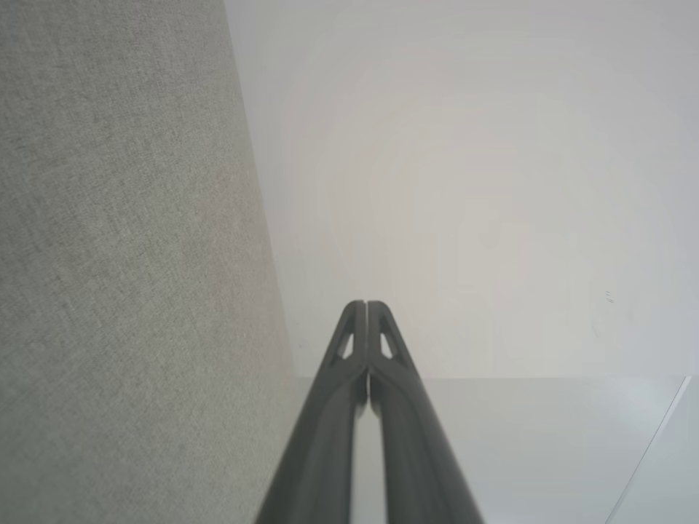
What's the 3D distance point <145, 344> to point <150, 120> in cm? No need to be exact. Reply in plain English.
Close to 13 cm.
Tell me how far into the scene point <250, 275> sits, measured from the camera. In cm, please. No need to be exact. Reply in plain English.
Depth: 38 cm.
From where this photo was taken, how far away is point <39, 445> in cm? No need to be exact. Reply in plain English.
Maybe 15 cm.
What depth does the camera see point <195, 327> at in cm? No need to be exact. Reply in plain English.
Around 27 cm.
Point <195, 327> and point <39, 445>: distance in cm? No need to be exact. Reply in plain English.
I'd say 12 cm.
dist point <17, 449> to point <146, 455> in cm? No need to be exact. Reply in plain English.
That's roughly 8 cm.
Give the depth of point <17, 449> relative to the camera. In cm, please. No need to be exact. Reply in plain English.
14 cm, roughly.
